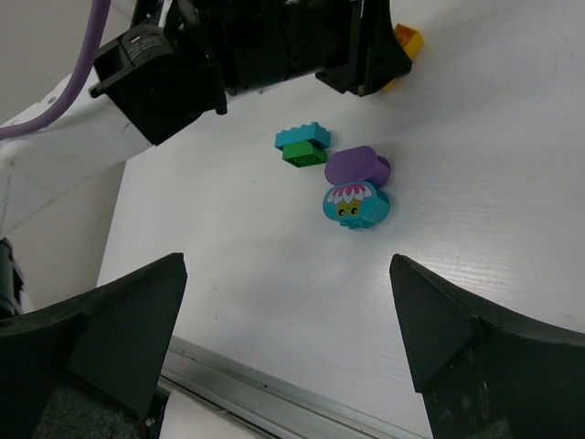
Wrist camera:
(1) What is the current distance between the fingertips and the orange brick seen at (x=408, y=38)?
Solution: 323 millimetres away.
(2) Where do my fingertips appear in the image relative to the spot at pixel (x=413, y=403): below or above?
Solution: In the image, the fingertips are above the spot at pixel (x=413, y=403).
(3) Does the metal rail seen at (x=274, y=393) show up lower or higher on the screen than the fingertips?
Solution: In the 2D image, the metal rail seen at (x=274, y=393) appears lower than the fingertips.
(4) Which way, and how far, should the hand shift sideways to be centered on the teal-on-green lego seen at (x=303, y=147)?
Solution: From here, 8 millimetres right.
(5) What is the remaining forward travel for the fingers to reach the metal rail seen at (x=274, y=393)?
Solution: Approx. 28 millimetres.
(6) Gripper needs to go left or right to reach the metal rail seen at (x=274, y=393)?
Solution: Left, as far as I can tell.
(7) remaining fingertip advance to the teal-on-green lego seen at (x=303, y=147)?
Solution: I'd say 251 millimetres.
